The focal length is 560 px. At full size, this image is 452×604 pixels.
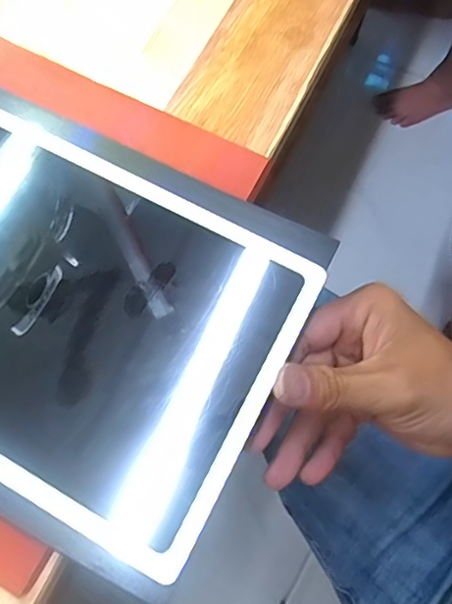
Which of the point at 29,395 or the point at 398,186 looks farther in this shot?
the point at 398,186

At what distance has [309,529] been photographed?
0.482m

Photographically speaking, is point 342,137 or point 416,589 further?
point 342,137

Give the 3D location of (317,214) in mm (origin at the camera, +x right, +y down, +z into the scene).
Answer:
(179, -175, 1088)

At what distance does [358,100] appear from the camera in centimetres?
115.6

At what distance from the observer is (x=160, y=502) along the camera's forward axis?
24.4 centimetres

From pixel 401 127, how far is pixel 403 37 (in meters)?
0.241

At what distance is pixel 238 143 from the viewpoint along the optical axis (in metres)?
0.330

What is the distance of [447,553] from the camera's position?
0.419 meters

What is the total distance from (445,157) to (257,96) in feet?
2.925

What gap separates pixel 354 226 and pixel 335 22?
753 mm

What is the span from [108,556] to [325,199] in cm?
95.1

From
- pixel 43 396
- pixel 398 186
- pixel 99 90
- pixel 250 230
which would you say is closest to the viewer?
pixel 43 396

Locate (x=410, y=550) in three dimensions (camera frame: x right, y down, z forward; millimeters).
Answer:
(133, 178, 424)

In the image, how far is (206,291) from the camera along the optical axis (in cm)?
27.3

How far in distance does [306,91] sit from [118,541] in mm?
272

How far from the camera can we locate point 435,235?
1.073 m

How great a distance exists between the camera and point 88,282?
0.271 m

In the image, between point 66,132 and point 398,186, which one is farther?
point 398,186

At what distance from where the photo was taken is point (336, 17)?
0.365 m

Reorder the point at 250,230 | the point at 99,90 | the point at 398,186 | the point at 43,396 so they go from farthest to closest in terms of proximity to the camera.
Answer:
the point at 398,186, the point at 99,90, the point at 250,230, the point at 43,396

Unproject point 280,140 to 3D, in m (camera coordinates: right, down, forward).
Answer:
(0.033, -0.099, 0.332)

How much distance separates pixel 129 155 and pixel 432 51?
1136mm
